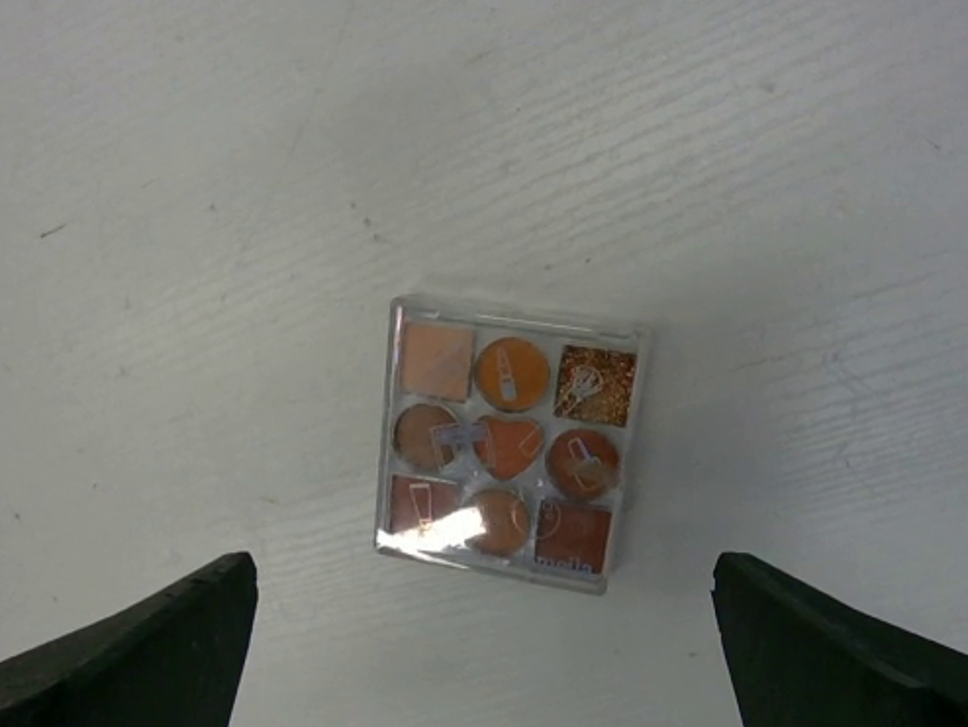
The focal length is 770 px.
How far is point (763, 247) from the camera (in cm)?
18.0
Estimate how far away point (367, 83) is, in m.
0.189
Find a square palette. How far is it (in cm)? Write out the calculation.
Position in the image: (508, 402)
Edges: (479, 569), (522, 310)
Apparent span = sqrt((522 - 479)^2 + (569 - 310)^2) = 263 px
Physical span ≈ 7.0 cm
Depth = focal length * physical span / apparent span = 770 * 7.0 / 263 = 20.5 cm
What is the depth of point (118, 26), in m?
0.199
